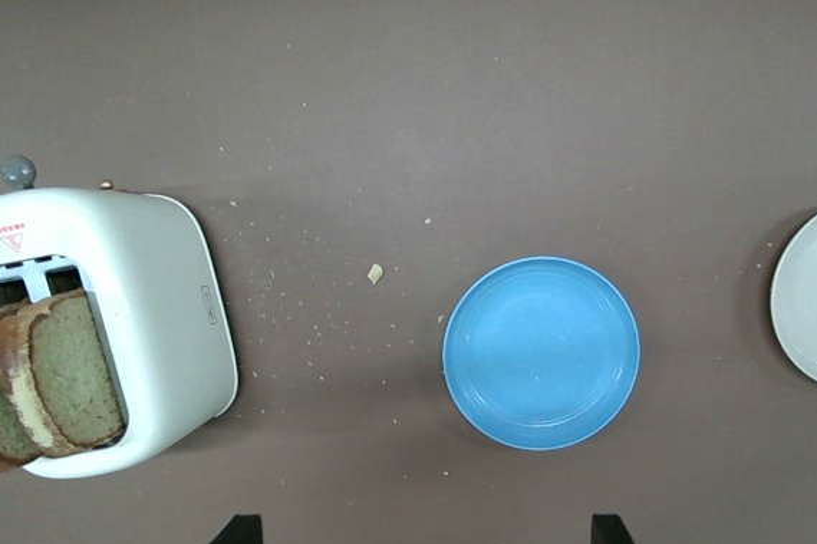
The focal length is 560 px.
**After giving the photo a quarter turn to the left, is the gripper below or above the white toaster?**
Above

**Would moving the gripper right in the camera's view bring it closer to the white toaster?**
No

